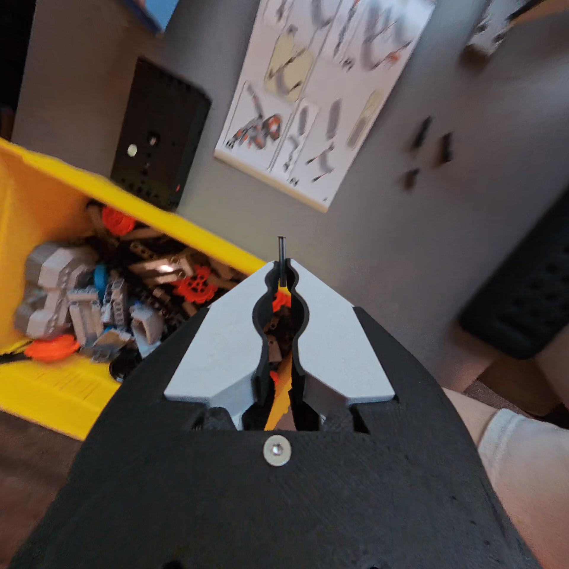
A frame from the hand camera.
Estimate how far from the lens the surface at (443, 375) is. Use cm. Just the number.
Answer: 30.4
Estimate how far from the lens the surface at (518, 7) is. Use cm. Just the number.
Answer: 19.2
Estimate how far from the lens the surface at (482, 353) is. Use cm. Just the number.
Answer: 29.3
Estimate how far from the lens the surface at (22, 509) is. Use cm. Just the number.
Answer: 149.3
